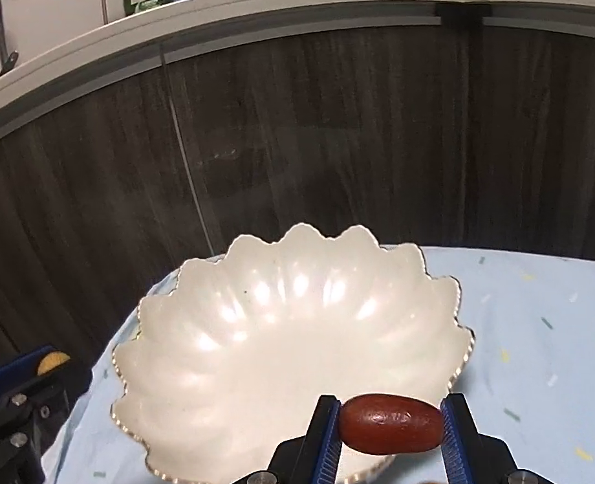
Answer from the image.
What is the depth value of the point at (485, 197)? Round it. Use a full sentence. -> The z-distance from the camera to the point at (485, 197) is 0.61m.
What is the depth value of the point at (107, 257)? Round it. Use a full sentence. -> The z-distance from the camera to the point at (107, 257) is 0.54m.
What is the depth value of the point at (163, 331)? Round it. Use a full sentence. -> The z-distance from the camera to the point at (163, 331) is 0.35m.
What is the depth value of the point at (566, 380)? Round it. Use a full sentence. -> The z-distance from the camera to the point at (566, 380) is 0.25m.
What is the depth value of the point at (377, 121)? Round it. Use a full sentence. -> The z-distance from the camera to the point at (377, 121) is 0.57m.
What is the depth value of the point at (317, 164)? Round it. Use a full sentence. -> The z-distance from the camera to the point at (317, 164) is 0.57m.
